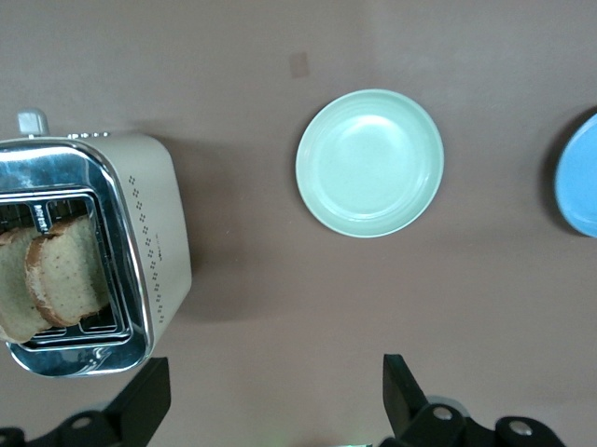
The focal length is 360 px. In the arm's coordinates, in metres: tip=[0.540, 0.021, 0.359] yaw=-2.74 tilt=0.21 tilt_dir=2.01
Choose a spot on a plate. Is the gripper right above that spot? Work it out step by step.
Plate: pixel (369, 155)
Where the gripper would land: (291, 194)
Gap right in the picture: about 0.110 m
Gap up in the picture: about 0.052 m
Picture right, in the arm's axes = (cos(yaw), sin(yaw)) = (cos(-2.74), sin(-2.74)) = (-0.920, -0.391)
Picture up, in the arm's axes = (-sin(yaw), cos(yaw)) = (0.391, -0.920)
Move = gap right * picture right + gap up * picture up = 0.110 * (-0.920, -0.391) + 0.052 * (0.391, -0.920) = (-0.081, -0.091) m
New position = tip + move = (0.540, 0.021) + (-0.081, -0.091) = (0.459, -0.070) m
Length of the move = sqrt((-0.081)^2 + (-0.091)^2) = 0.122 m
Lined up (within 0.02 m)? 0.122 >= 0.02, so no
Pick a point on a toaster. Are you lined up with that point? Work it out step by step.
Toaster: pixel (115, 179)
Where the gripper would land: (291, 194)
Gap right in the picture: about -0.158 m
Gap up in the picture: about 0.056 m
Picture right, in the arm's axes = (cos(yaw), sin(yaw)) = (cos(-2.74), sin(-2.74)) = (-0.920, -0.391)
Picture up, in the arm's axes = (-sin(yaw), cos(yaw)) = (0.391, -0.920)
Move = gap right * picture right + gap up * picture up = -0.158 * (-0.920, -0.391) + 0.056 * (0.391, -0.920) = (0.167, 0.010) m
New position = tip + move = (0.540, 0.021) + (0.167, 0.010) = (0.707, 0.031) m
Length of the move = sqrt(0.167^2 + 0.010^2) = 0.167 m
Lined up (within 0.02 m)? 0.167 >= 0.02, so no
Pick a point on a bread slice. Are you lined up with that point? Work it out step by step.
Bread slice: pixel (67, 286)
Where the gripper would land: (291, 194)
Gap right in the picture: about -0.209 m
Gap up in the picture: about -0.040 m
Picture right, in the arm's axes = (cos(yaw), sin(yaw)) = (cos(-2.74), sin(-2.74)) = (-0.920, -0.391)
Picture up, in the arm's axes = (-sin(yaw), cos(yaw)) = (0.391, -0.920)
Move = gap right * picture right + gap up * picture up = -0.209 * (-0.920, -0.391) + (-0.040) * (0.391, -0.920) = (0.177, 0.119) m
New position = tip + move = (0.540, 0.021) + (0.177, 0.119) = (0.717, 0.140) m
Length of the move = sqrt(0.177^2 + 0.119^2) = 0.213 m
Lined up (within 0.02 m)? 0.213 >= 0.02, so no
